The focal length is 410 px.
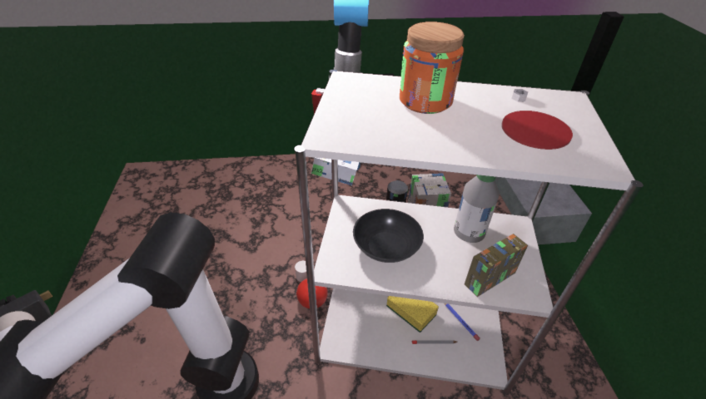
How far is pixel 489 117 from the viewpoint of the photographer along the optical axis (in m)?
0.548

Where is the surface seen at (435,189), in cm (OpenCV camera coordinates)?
(19.2, -2.2, 95.0)

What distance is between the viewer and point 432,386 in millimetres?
808

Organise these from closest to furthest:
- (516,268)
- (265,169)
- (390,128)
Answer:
(390,128)
(516,268)
(265,169)

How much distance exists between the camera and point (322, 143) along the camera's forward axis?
496mm

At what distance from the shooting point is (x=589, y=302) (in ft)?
6.621

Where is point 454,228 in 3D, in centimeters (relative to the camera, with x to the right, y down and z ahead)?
(18.5, 5.2, 74.9)

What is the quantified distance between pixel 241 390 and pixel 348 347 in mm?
224

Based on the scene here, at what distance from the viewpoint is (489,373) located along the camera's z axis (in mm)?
818

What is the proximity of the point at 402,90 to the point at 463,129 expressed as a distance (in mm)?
97

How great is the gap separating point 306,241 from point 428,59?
11.56 inches

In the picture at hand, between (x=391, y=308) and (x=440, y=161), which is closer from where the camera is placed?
(x=440, y=161)

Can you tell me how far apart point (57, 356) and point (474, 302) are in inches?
22.52

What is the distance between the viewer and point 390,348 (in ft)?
2.799

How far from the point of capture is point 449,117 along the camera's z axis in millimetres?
546

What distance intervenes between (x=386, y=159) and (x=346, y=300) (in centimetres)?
54.0

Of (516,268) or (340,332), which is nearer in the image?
(516,268)

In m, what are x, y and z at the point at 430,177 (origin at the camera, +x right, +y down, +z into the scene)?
(0.185, -0.053, 0.984)

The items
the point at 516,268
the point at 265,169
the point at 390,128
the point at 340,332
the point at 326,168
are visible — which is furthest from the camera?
the point at 265,169

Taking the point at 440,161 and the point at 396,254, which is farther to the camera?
the point at 396,254

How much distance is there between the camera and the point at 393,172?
1.310 m

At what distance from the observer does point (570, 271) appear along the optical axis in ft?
7.093

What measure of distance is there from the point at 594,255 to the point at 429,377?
0.439 meters
